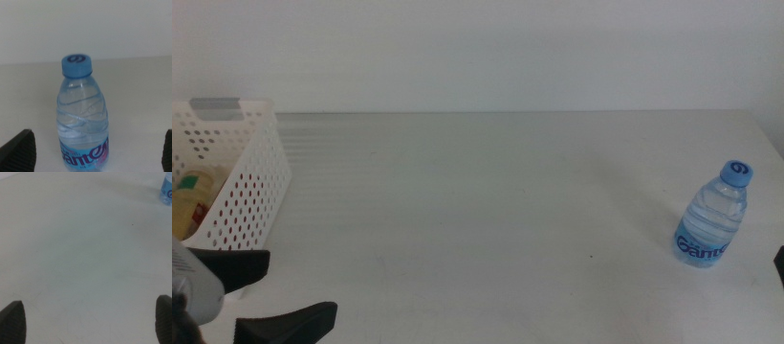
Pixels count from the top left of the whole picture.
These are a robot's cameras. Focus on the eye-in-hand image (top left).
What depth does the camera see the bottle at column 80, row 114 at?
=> 22.6 cm
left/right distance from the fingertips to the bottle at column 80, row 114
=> left by 1.5 cm
